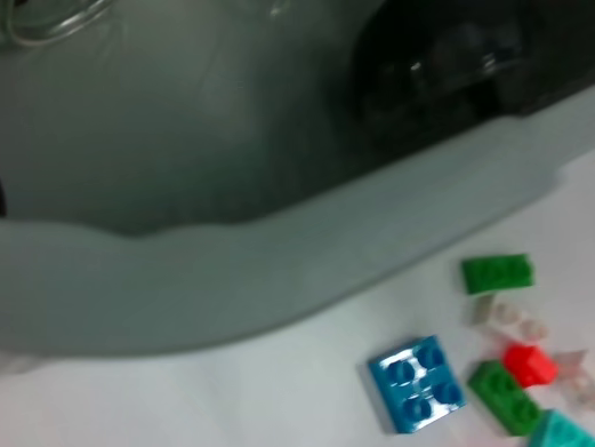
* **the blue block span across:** 3.1cm
